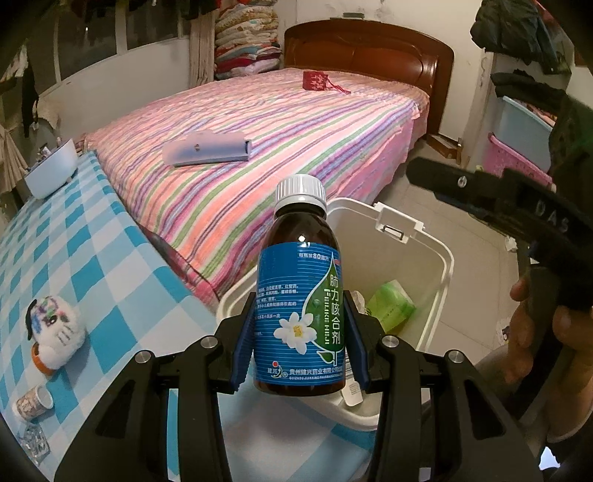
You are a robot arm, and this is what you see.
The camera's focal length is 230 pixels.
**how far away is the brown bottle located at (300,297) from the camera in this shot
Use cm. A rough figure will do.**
9 centimetres

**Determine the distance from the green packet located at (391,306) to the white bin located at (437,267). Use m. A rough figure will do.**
0.07 metres

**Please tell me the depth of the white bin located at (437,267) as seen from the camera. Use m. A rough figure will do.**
0.23 metres

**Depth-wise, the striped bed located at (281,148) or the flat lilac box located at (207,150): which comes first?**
the flat lilac box

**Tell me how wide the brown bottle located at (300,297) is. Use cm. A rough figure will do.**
4 centimetres

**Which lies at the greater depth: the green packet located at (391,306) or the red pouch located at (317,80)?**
the red pouch

